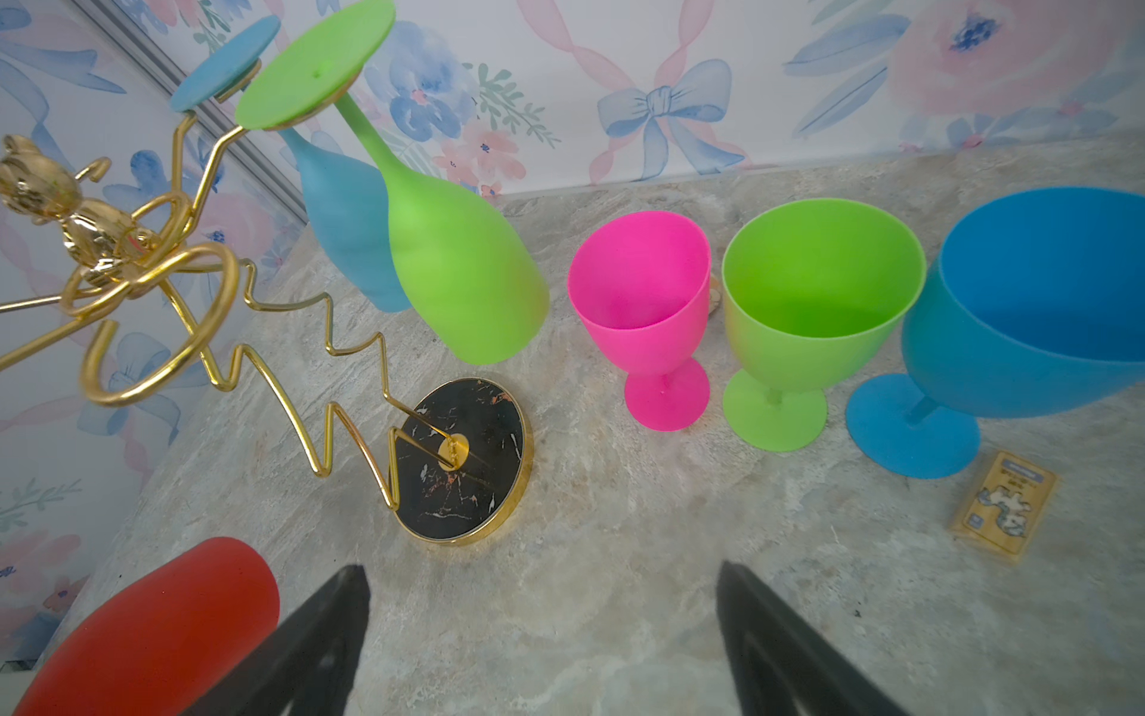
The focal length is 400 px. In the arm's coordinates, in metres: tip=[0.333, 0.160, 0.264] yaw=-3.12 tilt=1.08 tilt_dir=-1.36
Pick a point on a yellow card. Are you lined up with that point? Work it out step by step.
Yellow card: at (1003, 515)
Where the gripper would land if lowered straight down: (653, 622)
Gap right in the image ≈ 0.219 m
Gap up in the image ≈ 0.047 m
Image right, in the arm's axes = (cos(yaw), sin(yaw)) = (cos(-3.12), sin(-3.12)) = (-1.000, -0.022)
Image up, in the arm's axes = (-sin(yaw), cos(yaw)) = (0.022, -1.000)
Move = gap right * image right + gap up * image up = 0.219 * (-1.000, -0.022) + 0.047 * (0.022, -1.000) = (-0.218, -0.052) m
New position = tip + move = (0.333, 0.160) + (-0.218, -0.052) = (0.115, 0.108) m
Distance to move = sqrt((-0.218)^2 + (-0.052)^2) = 0.224 m
Lined up (within 0.02 m)? 0.224 >= 0.02, so no
